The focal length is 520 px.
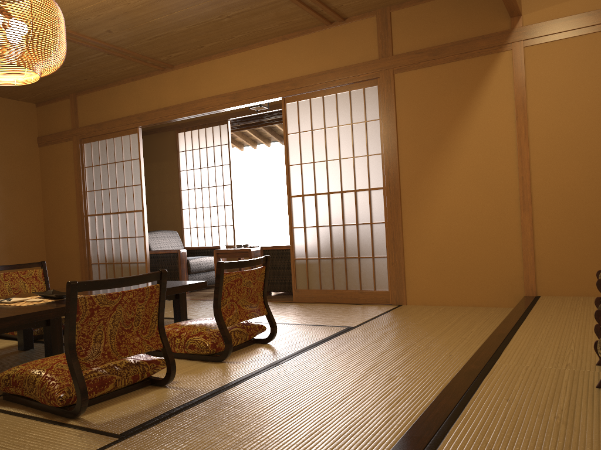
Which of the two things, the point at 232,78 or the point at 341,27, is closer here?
the point at 341,27

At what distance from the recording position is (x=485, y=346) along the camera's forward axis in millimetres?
2443

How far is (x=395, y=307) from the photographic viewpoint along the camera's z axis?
4.30 meters

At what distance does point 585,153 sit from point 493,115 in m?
0.70

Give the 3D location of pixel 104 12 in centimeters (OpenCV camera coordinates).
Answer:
(-155, -177, 412)

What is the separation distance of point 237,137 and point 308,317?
5608mm

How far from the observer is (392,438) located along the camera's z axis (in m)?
1.69

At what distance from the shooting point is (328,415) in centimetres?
193

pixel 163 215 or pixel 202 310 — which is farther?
pixel 163 215

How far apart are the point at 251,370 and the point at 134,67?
4098mm

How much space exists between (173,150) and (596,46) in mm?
5795

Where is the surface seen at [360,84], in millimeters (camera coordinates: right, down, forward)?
(523, -1317, 4521)

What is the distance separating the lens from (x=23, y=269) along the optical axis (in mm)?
6493

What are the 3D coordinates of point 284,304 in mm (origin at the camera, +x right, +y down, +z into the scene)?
(-144, 641, 4826)

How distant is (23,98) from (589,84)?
6153 millimetres

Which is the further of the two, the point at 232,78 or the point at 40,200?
the point at 40,200

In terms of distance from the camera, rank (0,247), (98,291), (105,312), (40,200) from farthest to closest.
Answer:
(40,200), (0,247), (98,291), (105,312)

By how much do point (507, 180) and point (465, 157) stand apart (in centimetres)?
37

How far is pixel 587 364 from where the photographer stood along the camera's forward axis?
2.06 m

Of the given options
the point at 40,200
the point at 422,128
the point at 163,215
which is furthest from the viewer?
the point at 163,215

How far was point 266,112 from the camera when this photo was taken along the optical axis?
23.0 feet

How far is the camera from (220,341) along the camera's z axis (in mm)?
2889

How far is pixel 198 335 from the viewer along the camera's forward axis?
289 cm
